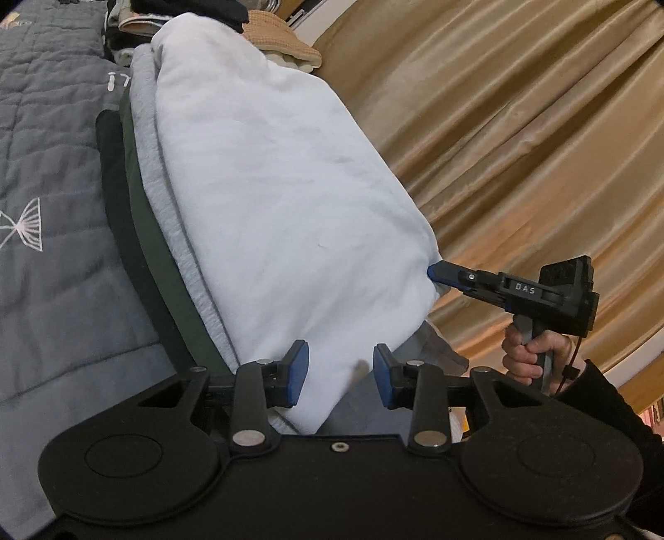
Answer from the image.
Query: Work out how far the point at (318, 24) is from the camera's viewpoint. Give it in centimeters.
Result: 116.2 centimeters.
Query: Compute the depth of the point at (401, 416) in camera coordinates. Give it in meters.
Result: 0.295 meters.
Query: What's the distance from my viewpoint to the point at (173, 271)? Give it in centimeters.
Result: 14.8 centimeters.
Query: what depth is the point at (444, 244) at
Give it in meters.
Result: 1.016 meters.
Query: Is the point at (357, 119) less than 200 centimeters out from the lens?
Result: Yes.
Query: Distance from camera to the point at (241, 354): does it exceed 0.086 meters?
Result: Yes.
